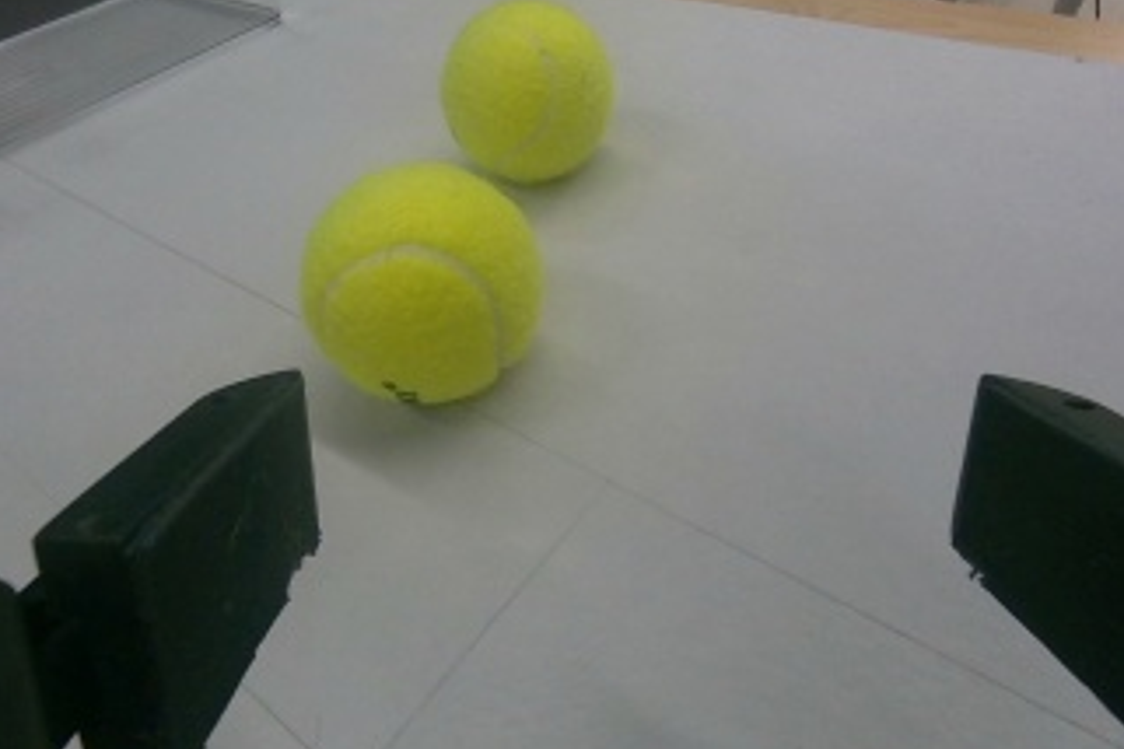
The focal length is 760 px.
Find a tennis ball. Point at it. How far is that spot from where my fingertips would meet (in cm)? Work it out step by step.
Where the fingertips would meet: at (622, 414), depth ≈ 11.2 cm
Tennis ball: at (523, 82), depth ≈ 26.5 cm
Forward = object depth - fingertip depth = 26.5 - 11.2 = 15.3 cm
Right of the fingertips ≈ -2.2 cm
Down from the fingertips ≈ -10.7 cm
Total distance = √(forward² + right² + down²) = √(15.3² + (-2.2)² + (-10.7)²) = 18.8 cm
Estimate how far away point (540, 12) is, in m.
0.27
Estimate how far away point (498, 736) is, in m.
0.16
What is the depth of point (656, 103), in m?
0.34
